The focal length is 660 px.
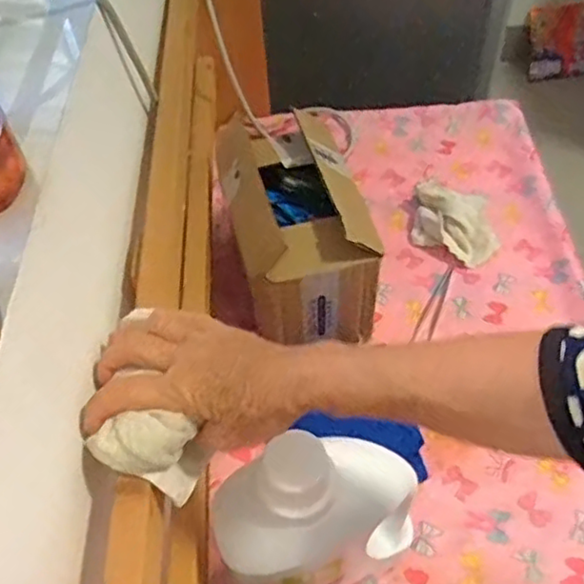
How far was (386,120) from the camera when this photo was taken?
103.7 centimetres

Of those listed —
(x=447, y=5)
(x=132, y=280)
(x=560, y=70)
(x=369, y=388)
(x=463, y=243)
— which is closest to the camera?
(x=369, y=388)

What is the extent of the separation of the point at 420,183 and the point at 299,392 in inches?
24.24

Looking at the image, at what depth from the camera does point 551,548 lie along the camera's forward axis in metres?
0.67

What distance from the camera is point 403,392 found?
1.149ft

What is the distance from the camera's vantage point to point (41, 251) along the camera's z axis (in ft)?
2.45

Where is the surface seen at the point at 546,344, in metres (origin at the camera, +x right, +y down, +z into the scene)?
(0.126, 0.026, 0.329)

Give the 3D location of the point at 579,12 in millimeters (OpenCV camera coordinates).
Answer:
(736, -714, 1694)

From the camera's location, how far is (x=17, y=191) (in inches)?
14.50

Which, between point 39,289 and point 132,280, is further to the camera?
point 39,289

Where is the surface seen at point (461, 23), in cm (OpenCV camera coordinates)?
(30.3, -48.0, 118.1)

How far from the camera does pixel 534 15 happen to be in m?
1.71

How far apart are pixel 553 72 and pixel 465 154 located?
101.2 cm

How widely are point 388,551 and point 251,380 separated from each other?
323mm

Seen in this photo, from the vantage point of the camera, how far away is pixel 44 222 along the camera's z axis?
744 mm

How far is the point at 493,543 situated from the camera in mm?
676

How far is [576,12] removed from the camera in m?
1.69

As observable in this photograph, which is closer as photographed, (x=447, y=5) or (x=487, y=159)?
(x=487, y=159)

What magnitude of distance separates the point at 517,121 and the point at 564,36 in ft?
2.96

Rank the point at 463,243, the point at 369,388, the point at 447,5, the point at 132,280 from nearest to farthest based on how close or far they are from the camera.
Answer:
the point at 369,388 < the point at 132,280 < the point at 463,243 < the point at 447,5

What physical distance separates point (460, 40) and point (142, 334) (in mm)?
1027

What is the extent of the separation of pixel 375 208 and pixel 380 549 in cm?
50.7

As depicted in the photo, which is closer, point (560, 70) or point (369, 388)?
point (369, 388)
